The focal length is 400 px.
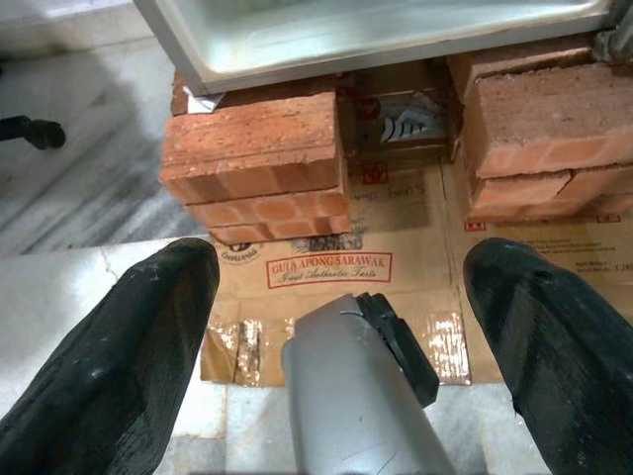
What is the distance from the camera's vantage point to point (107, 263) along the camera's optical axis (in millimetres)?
646

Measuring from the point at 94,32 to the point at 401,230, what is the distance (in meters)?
0.766

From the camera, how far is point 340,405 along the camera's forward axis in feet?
0.571

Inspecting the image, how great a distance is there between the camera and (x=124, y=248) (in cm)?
65.3

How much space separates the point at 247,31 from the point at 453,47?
21.5cm

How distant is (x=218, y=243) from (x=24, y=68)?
677mm

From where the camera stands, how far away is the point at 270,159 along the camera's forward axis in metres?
0.421

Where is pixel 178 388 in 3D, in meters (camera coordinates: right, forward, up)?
(-0.027, 0.078, -0.030)

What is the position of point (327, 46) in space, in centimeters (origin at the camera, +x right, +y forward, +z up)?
(0.8, 40.6, 19.0)

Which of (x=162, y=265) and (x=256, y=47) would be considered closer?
(x=162, y=265)

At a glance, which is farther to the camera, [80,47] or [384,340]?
[80,47]

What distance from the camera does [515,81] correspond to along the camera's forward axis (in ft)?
1.328

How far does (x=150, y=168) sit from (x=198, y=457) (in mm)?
474

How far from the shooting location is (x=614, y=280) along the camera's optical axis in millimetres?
497

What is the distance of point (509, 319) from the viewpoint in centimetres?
8.0

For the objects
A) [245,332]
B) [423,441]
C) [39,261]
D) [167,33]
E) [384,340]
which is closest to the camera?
[423,441]

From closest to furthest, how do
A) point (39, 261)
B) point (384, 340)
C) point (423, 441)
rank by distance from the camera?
point (423, 441), point (384, 340), point (39, 261)

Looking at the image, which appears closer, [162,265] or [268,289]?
[162,265]

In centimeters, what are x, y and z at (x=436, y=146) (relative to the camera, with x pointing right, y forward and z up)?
(17.4, 60.3, 13.2)

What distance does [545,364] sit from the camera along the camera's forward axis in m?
0.069

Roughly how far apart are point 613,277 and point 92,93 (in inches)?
37.38

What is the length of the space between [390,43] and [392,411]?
13.72 inches

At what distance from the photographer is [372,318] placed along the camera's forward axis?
233mm
